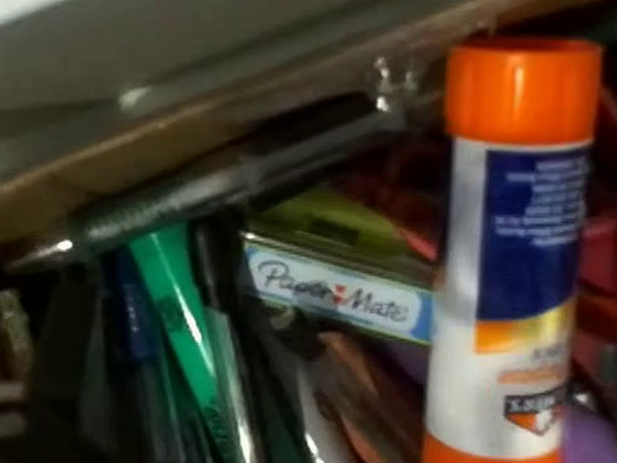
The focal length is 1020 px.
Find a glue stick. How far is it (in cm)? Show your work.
Location: (520, 82)
Endpoints: (438, 286), (574, 294)
Size in pixels = sqrt((574 - 438)^2 + (294 - 286)^2) = 136 px
Actual size ≈ 2.3 cm
Distance = focal length * actual size / size in pixels = 1020 * 2.3 / 136 = 17.2 cm
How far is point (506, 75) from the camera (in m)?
0.170
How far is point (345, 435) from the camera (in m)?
0.204
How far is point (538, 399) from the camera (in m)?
0.183
